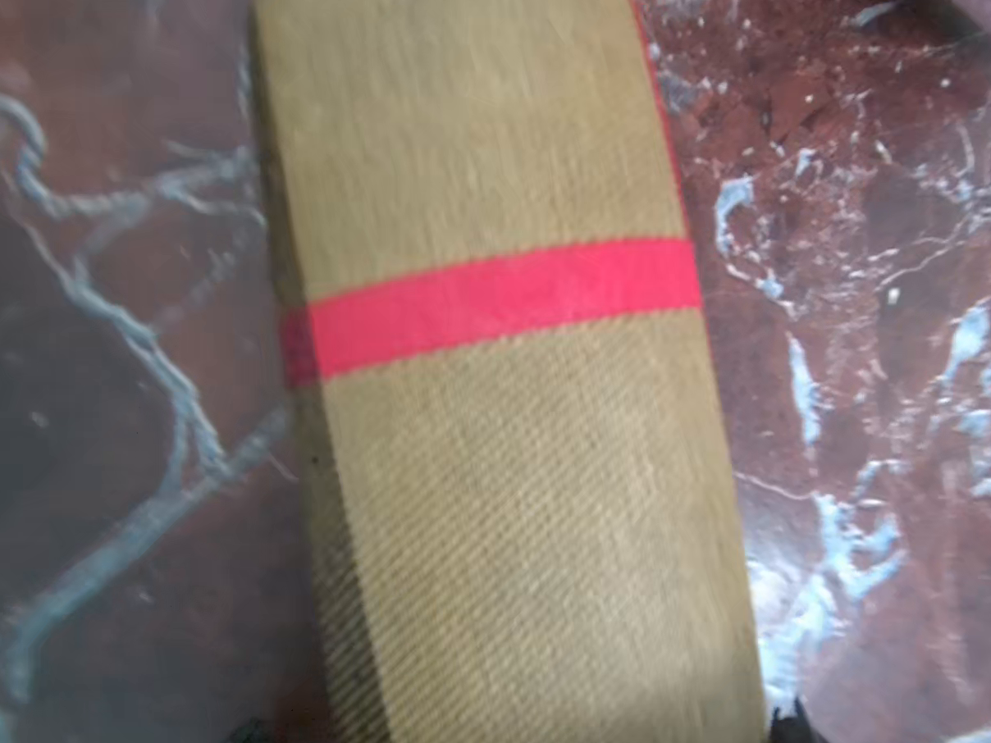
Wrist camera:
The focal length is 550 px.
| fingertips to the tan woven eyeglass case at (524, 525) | 5cm. |
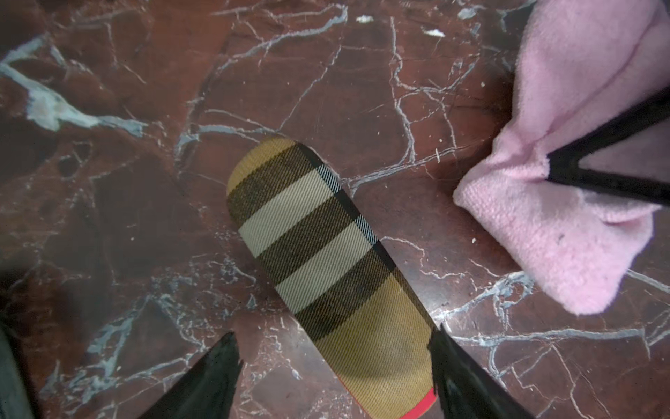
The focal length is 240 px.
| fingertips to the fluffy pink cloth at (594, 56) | 20cm. |
